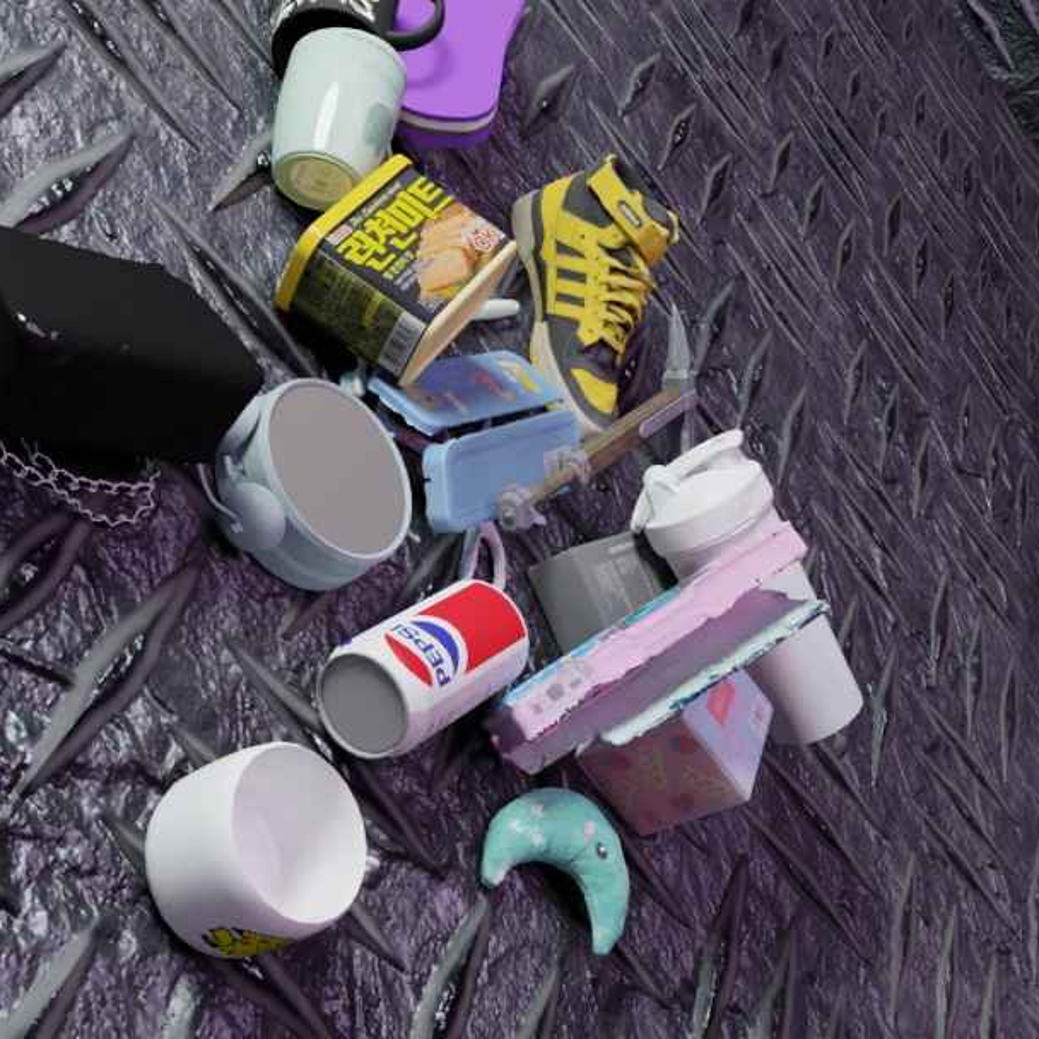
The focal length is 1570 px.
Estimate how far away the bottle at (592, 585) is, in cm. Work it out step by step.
Edges: (543, 614), (649, 549)
True span ≈ 9.1 cm
Apparent span = √((649 − 543)² + (614 − 549)²) = 124 px
Distance from the camera = focal length × true span ÷ apparent span = 1570 × 9.1 ÷ 124 = 115.2 cm
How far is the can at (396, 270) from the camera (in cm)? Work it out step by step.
Edges: (452, 194), (338, 341)
True span ≈ 12.1 cm
Apparent span = √((452 − 338)² + (341 − 194)²) = 186 px
Distance from the camera = focal length × true span ÷ apparent span = 1570 × 12.1 ÷ 186 = 102.1 cm
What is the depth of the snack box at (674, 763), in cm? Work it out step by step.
Edges: (601, 793), (772, 706)
True span ≈ 12.9 cm
Apparent span = √((772 − 601)² + (793 − 706)²) = 192 px
Distance from the camera = focal length × true span ÷ apparent span = 1570 × 12.9 ÷ 192 = 105.5 cm
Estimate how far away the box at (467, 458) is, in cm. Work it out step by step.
Edges: (429, 366), (495, 516)
True span ≈ 11.3 cm
Apparent span = √((495 − 429)² + (516 − 366)²) = 164 px
Distance from the camera = focal length × true span ÷ apparent span = 1570 × 11.3 ÷ 164 = 108.2 cm
